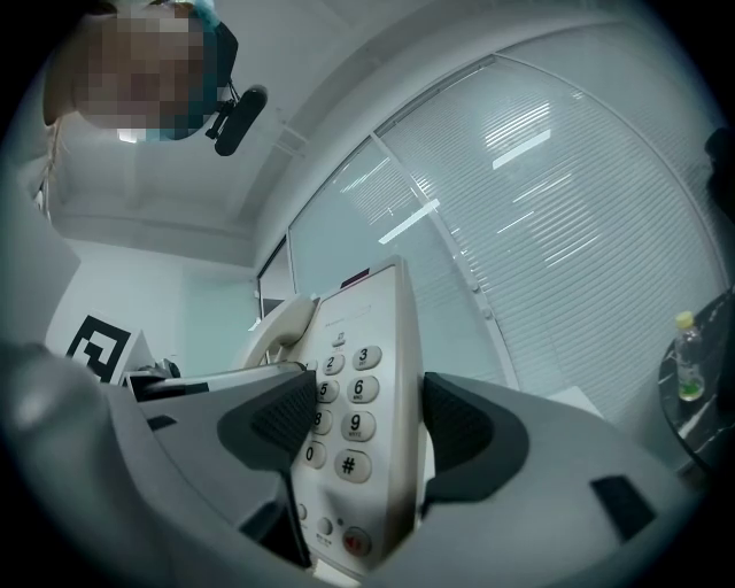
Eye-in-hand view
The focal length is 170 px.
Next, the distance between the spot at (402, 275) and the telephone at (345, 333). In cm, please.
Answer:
Around 5.6 centimetres.
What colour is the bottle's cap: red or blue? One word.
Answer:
Yellow
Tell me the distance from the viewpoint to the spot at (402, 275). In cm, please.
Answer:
11.9 centimetres, roughly.
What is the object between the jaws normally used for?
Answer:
Making and receiving calls
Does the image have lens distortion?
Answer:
Yes, it has strong fisheye distortion with dark, rounded corners.
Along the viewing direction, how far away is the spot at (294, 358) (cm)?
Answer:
About 12.7 centimetres.
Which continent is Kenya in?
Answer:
Kenya is in Africa.
